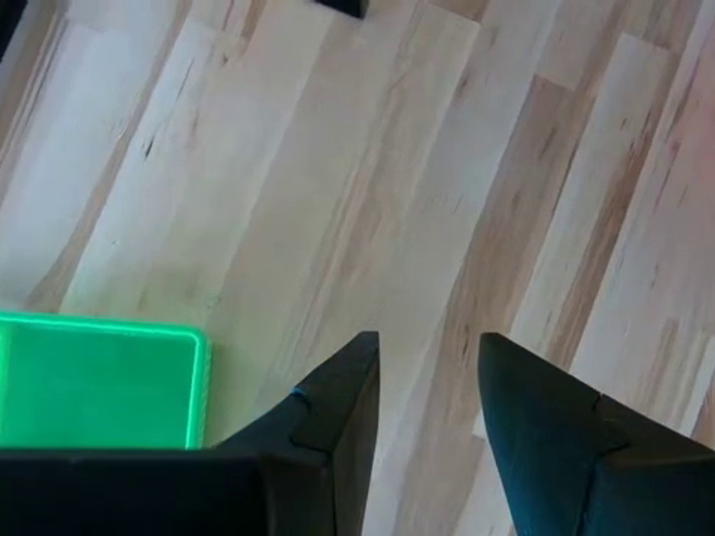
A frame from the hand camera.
Quick one: depth of the green basket located at <55, 377>? No need to be exact.
Answer:
12 inches or so.
closer one? the spot at pixel <532, 368> / the spot at pixel <361, 280>
Answer:
The spot at pixel <532, 368> is closest.
Depth reading at the spot at pixel <96, 340>? No need to be exact.
Answer:
I'd estimate 12 inches.
Depth-wise, which is further back, the spot at pixel <204, 259> or the spot at pixel <245, 442>?
Answer:
The spot at pixel <204, 259>, by depth.
Give the 3D distance separating the green basket located at <55, 377> and the spot at pixel <245, 442>. No need to be exact.
Answer:
Looks like 12 inches.
Estimate depth: the spot at pixel <547, 295>. No need to be exact.
Answer:
12 inches, roughly.
